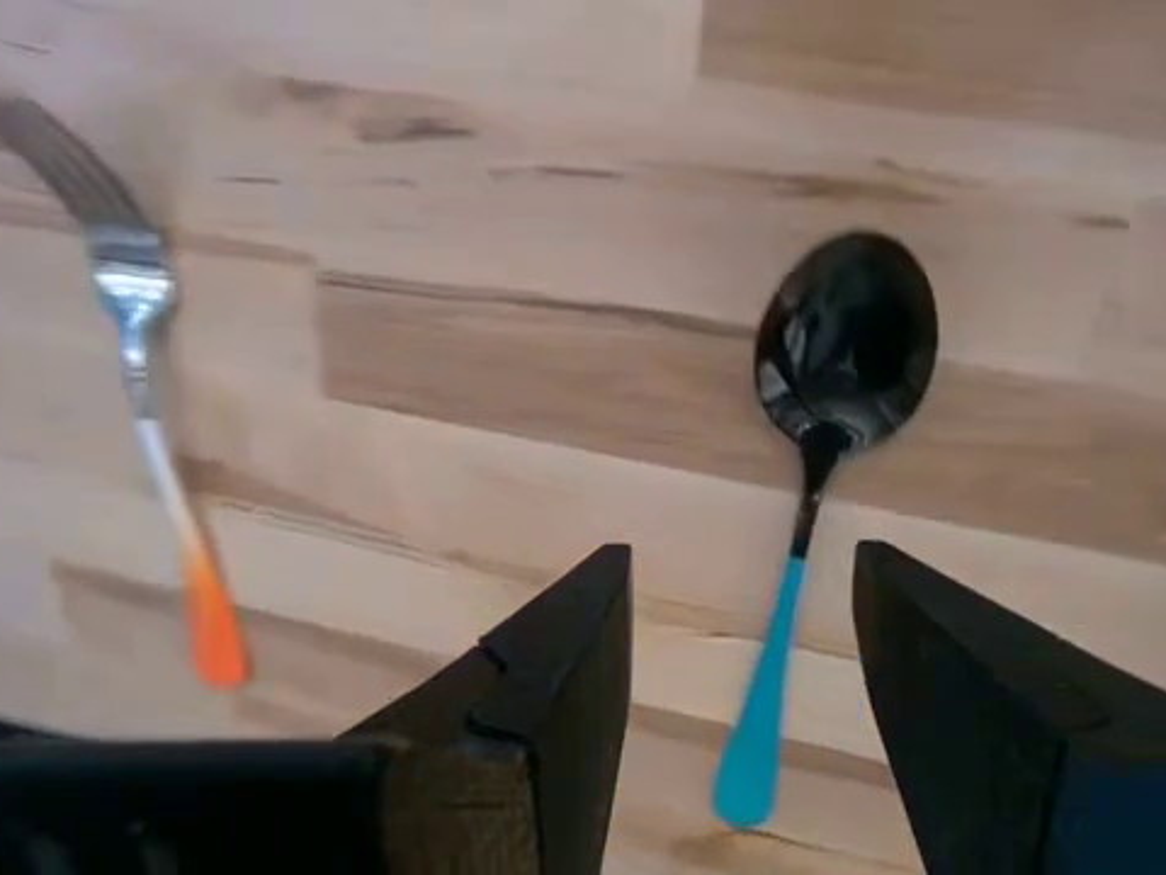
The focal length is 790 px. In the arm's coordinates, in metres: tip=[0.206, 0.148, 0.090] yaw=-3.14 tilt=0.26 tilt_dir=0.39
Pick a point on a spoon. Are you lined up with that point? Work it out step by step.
Spoon: pixel (848, 326)
Where the gripper would land: (814, 348)
Offset right in the image ≈ 0.008 m
Offset up in the image ≈ 0.006 m
Image right, in the arm's axes = (cos(yaw), sin(yaw)) = (cos(-3.14), sin(-3.14)) = (-1.000, -0.002)
Image up, in the arm's axes = (-sin(yaw), cos(yaw)) = (0.002, -1.000)
Move = offset right × image right + offset up × image up = 0.008 × (-1.000, -0.002) + 0.006 × (0.002, -1.000) = (-0.008, -0.006) m
Target = tip + move = (0.206, 0.148) + (-0.008, -0.006) = (0.198, 0.142) m
Distance to move = √((-0.008)² + (-0.006)²) = 0.010 m
Lined up (within 0.02 m)? 0.010 < 0.02, so yes
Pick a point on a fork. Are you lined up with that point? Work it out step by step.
Fork: pixel (125, 246)
Where the gripper would land: (814, 348)
Offset right in the image ≈ -0.203 m
Offset up in the image ≈ 0.013 m
Image right, in the arm's axes = (cos(yaw), sin(yaw)) = (cos(-3.14), sin(-3.14)) = (-1.000, -0.002)
Image up, in the arm's axes = (-sin(yaw), cos(yaw)) = (0.002, -1.000)
Move = offset right × image right + offset up × image up = -0.203 × (-1.000, -0.002) + 0.013 × (0.002, -1.000) = (0.203, -0.013) m
Target = tip + move = (0.206, 0.148) + (0.203, -0.013) = (0.409, 0.135) m
Distance to move = √(0.203² + (-0.013)²) = 0.203 m
Lined up (within 0.02 m)? 0.203 ≥ 0.02, so no
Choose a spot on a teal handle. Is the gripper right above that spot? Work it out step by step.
Teal handle: pixel (746, 769)
Where the gripper would land: (814, 348)
Offset right in the image ≈ -0.009 m
Offset up in the image ≈ -0.151 m
Image right, in the arm's axes = (cos(yaw), sin(yaw)) = (cos(-3.14), sin(-3.14)) = (-1.000, -0.002)
Image up, in the arm's axes = (-sin(yaw), cos(yaw)) = (0.002, -1.000)
Move = offset right × image right + offset up × image up = -0.009 × (-1.000, -0.002) + (-0.151) × (0.002, -1.000) = (0.009, 0.151) m
Target = tip + move = (0.206, 0.148) + (0.009, 0.151) = (0.215, 0.299) m
Distance to move = √(0.009² + 0.151²) = 0.151 m
Lined up (within 0.02 m)? 0.151 ≥ 0.02, so no
